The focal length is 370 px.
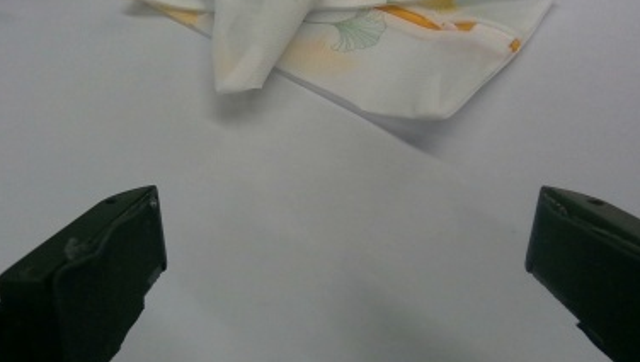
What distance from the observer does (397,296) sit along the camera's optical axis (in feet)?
0.492

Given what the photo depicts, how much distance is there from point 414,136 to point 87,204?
0.166 metres

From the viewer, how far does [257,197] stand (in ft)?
0.575

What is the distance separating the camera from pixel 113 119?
0.698 feet

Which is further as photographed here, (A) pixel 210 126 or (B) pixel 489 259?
(A) pixel 210 126

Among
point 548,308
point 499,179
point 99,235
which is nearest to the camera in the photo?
point 99,235

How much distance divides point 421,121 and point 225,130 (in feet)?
0.348

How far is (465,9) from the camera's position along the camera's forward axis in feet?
0.824

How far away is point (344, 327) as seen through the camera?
0.144m

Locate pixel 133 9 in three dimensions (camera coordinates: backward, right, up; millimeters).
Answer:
(-279, -144, 133)

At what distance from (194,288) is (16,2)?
12.05 inches

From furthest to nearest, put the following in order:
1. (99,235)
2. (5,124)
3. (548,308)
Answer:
(5,124) > (548,308) > (99,235)

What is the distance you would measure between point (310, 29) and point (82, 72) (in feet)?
0.505

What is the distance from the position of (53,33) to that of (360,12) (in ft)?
0.736

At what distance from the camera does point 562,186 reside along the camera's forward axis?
6.89 inches

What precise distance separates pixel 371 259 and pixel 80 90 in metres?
0.208

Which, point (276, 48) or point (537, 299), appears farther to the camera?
point (276, 48)

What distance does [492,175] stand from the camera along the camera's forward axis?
0.179m

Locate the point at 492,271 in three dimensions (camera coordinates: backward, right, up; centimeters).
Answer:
(-15.4, 7.1, -3.7)

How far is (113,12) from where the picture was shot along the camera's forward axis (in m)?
0.277

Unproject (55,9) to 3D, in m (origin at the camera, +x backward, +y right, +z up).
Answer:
(-0.284, -0.209, 0.136)

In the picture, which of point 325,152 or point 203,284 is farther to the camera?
point 325,152

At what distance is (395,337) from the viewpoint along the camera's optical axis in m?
0.141
